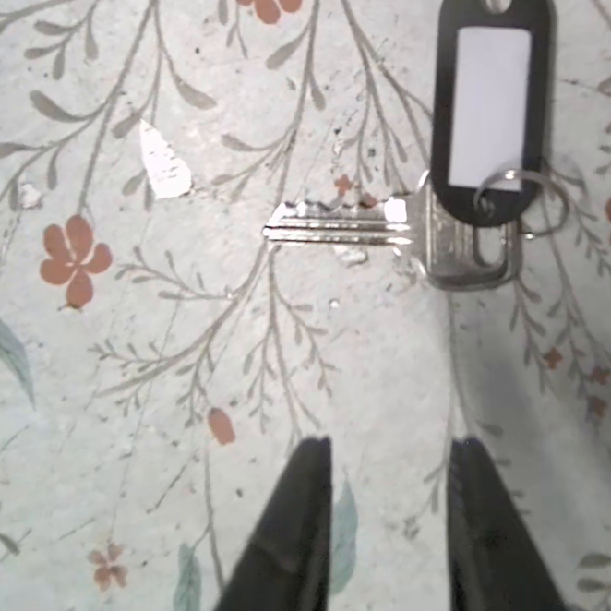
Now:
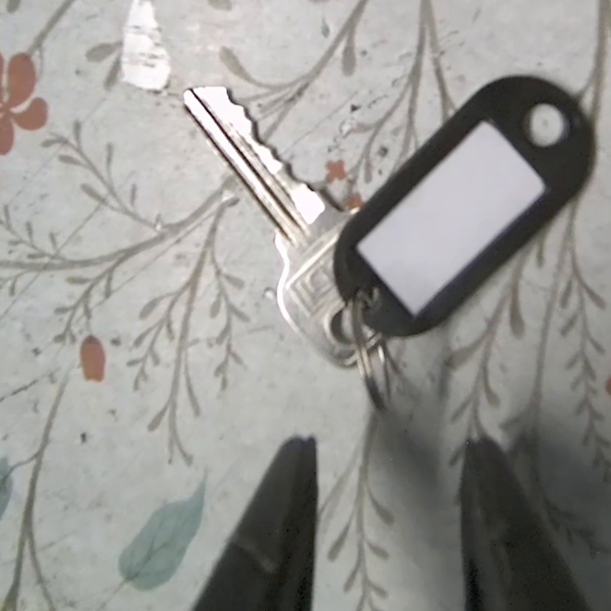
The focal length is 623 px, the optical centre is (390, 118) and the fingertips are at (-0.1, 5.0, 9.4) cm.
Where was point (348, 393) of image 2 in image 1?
[426, 348]
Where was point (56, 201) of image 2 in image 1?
[144, 316]
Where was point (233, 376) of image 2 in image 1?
[333, 382]
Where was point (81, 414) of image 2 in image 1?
[230, 475]
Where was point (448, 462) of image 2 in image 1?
[523, 364]
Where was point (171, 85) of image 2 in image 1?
[195, 183]
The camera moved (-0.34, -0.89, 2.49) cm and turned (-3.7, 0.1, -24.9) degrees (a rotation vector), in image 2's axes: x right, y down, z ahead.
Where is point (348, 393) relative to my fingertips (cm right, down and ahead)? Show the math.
Match in image 1: (426, 348)
Lens distortion: small
Without the rotation = (426, 348) rotated by (3.7, -0.1, 24.9) degrees = (335, 298)
Shift in y = 298 - 393 = -95 px
Pixels from centre = 298 - 118 = 180 px
Depth = (focal length * move down - pixels from centre * move ahead) / shift = (623 * (-0.89) - 180 * 2.49) / (-95) = (-554.47 - 448.2) / (-95) = -1002.67 / (-95) = 10.6 cm
Right of the camera ~ -0.7 cm
Down from the camera ~ 4.3 cm
From the fingertips = (right, down, depth) - fingertips = (-0.7, 4.3, 10.6) - (-0.1, 5.0, 9.4) = (-0.6, -0.7, 1.2) cm
Would closing now pinch that exact spot? maybe
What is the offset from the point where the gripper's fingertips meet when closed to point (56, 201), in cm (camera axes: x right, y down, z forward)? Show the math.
Match in image 1: (144, 316)
Lens distortion: small, but non-square pixels can throw off triangulation
Estimated depth ~ 11.7 cm
Right of the camera = (x - centre x) * depth / focal length = (56 - 390) * 11.7 / 623 = -6.3 cm
Down from the camera = (y - centre y) * depth / focal length = (201 - 118) * 11.7 / 623 = 1.6 cm
From the fingertips = (right, down, depth) - fingertips = (-6.3, 1.6, 11.7) - (-0.1, 5.0, 9.4) = (-6.2, -3.4, 2.3) cm
Would closing now pinch that exact spot? no
